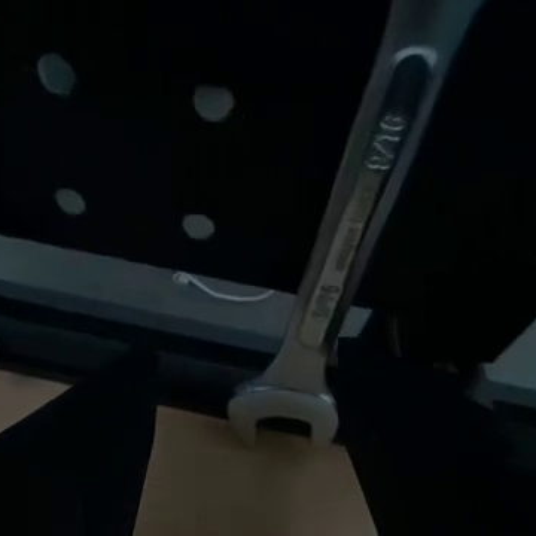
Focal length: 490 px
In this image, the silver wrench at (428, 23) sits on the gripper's right.
